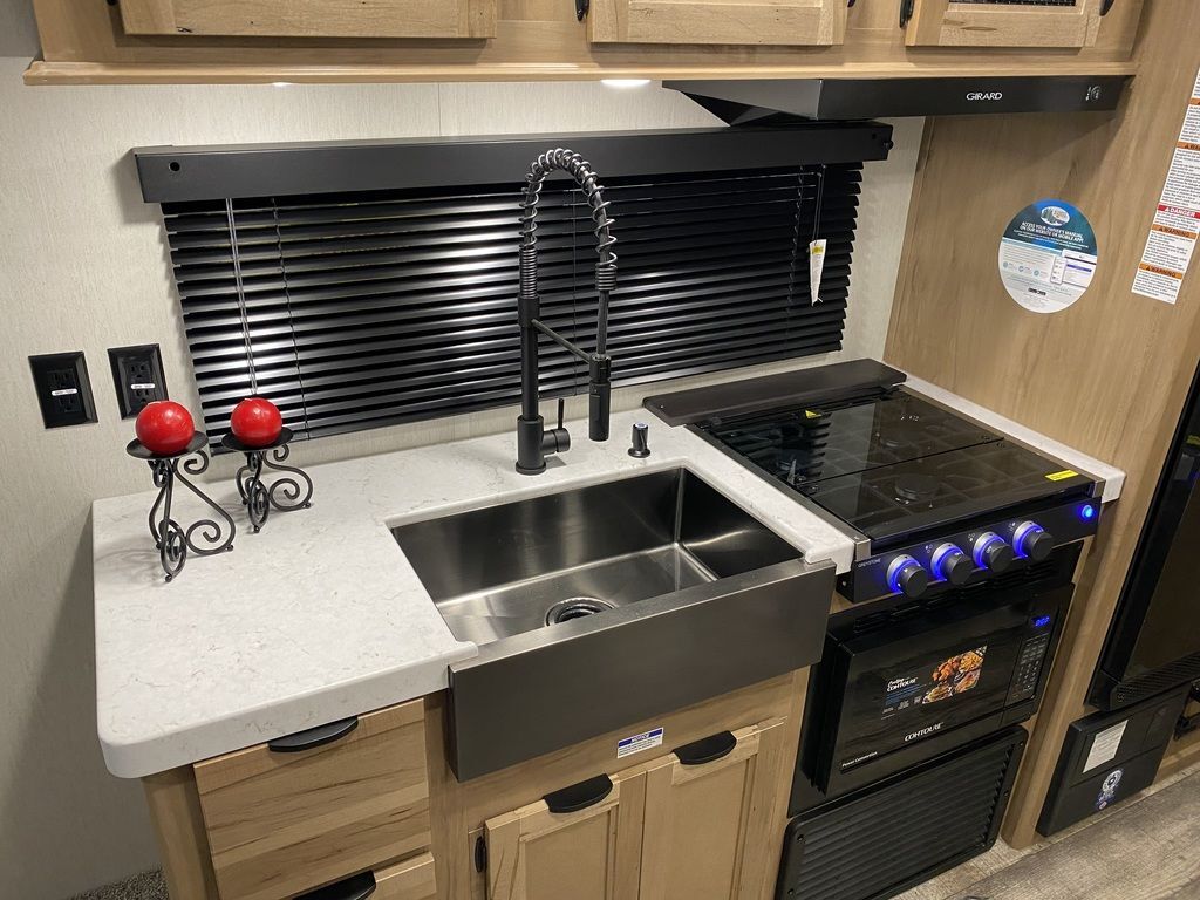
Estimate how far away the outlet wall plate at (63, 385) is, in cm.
153.8
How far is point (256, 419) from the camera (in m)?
1.463
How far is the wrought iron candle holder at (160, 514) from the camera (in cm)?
141.7
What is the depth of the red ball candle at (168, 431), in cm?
133.4
